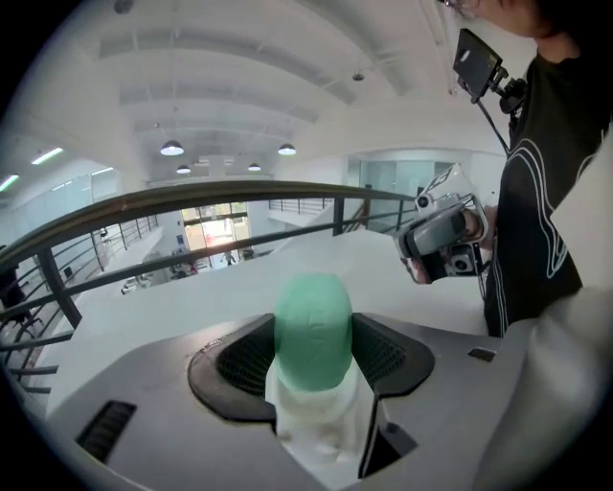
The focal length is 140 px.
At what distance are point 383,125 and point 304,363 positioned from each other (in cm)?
464.7

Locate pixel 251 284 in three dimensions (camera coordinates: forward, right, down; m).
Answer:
(0.353, -0.150, 0.103)

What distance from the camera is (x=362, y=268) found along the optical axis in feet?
1.476

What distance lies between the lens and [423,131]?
2.294 m

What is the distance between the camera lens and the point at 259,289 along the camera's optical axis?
336 mm

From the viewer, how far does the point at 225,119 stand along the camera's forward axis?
128.57 inches

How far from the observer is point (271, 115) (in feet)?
11.699

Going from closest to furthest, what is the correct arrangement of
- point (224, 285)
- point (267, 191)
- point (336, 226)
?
point (224, 285), point (267, 191), point (336, 226)

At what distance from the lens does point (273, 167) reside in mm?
6324

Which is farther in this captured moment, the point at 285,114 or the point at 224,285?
the point at 285,114

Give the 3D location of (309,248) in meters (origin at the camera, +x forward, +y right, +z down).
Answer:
(0.616, 0.001, 0.018)

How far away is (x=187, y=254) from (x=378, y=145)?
174.29 inches

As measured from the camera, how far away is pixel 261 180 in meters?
0.539

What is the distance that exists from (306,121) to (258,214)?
4.552 m

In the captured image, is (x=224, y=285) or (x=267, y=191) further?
(x=267, y=191)

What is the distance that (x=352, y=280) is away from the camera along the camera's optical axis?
381 millimetres

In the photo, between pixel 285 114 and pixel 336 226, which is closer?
pixel 336 226

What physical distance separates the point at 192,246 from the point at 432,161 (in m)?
9.890

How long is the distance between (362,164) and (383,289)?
622.5 centimetres

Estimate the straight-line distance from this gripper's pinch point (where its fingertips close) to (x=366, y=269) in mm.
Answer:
369

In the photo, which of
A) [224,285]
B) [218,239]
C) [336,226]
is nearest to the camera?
[224,285]

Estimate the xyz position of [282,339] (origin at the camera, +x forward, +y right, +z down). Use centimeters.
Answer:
(7.8, -1.7, 5.8)

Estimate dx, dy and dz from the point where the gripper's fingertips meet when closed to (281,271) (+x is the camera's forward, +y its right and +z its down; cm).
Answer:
(31.3, -9.3, 2.8)

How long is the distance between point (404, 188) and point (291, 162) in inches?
177.95

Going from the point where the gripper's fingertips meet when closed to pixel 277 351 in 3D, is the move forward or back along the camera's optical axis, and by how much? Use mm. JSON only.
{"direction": "back", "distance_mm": 31}

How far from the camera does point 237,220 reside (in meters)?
6.294

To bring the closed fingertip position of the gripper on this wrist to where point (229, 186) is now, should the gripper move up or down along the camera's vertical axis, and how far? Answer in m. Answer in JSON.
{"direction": "up", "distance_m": 0.259}
